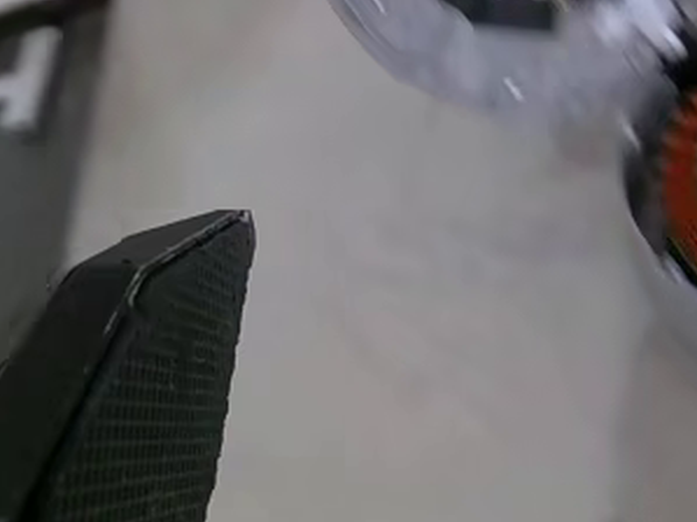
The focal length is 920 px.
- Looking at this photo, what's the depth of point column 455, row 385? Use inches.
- approx. 6.8 inches
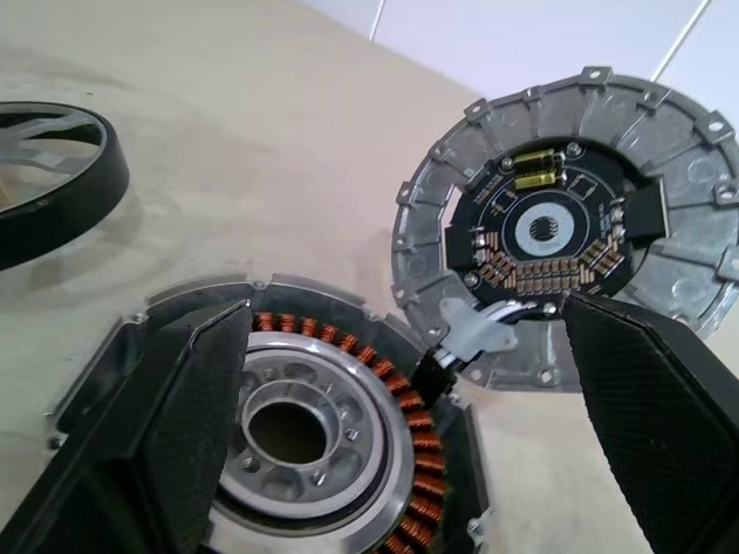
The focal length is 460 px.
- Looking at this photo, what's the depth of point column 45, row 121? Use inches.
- approx. 7.7 inches
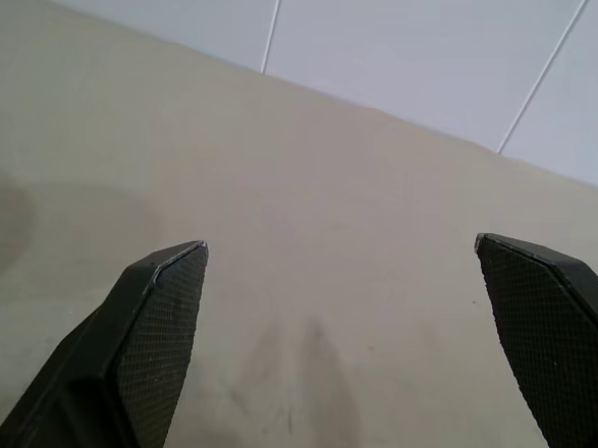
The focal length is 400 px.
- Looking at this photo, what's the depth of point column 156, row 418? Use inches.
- approx. 2.8 inches
